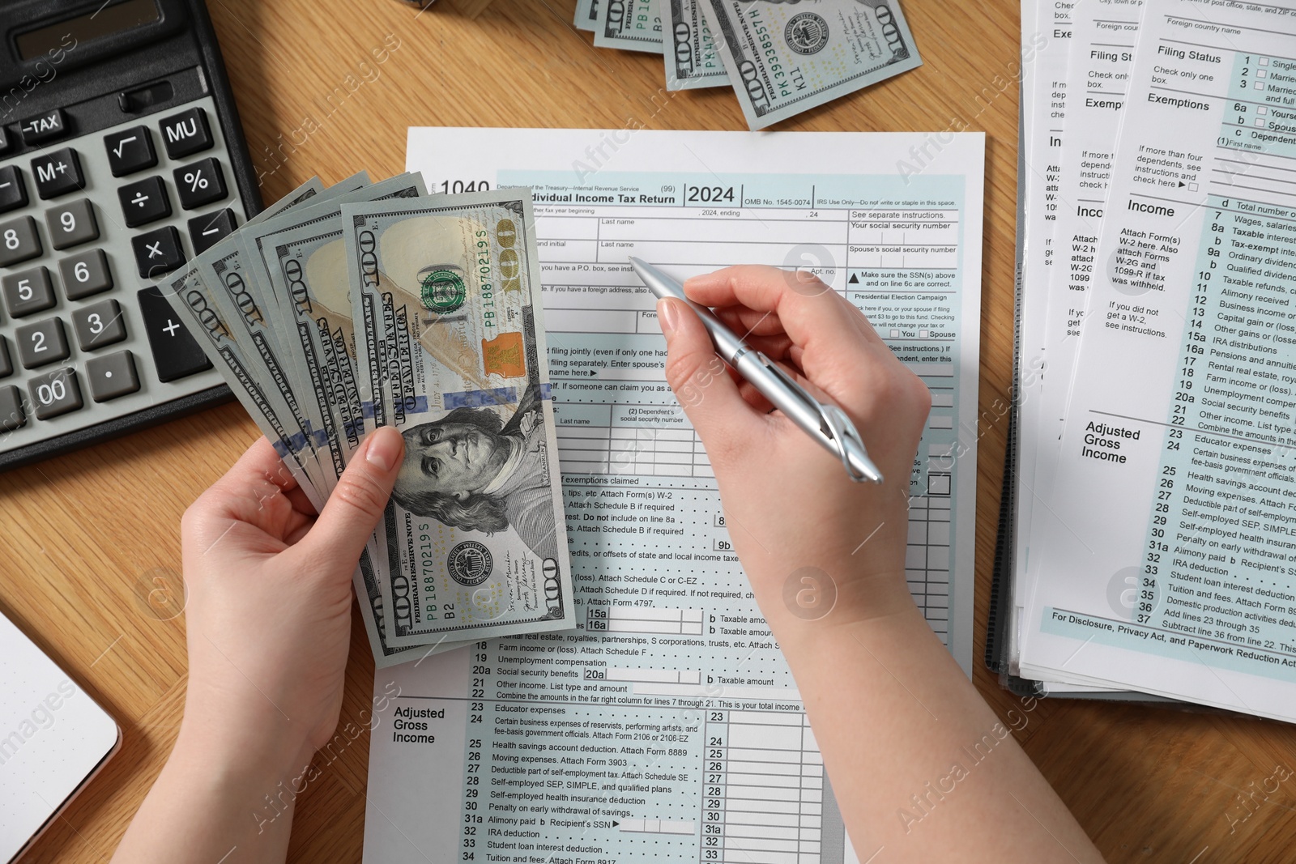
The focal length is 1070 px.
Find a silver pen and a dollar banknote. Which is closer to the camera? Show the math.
Silver pen: at (775, 382), depth ≈ 34.4 cm
Dollar banknote: at (334, 362), depth ≈ 39.5 cm
Compare the depths: 34.4 < 39.5
Answer: silver pen
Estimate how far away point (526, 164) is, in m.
0.414
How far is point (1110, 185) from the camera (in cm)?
39.8
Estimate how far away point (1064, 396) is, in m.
0.393
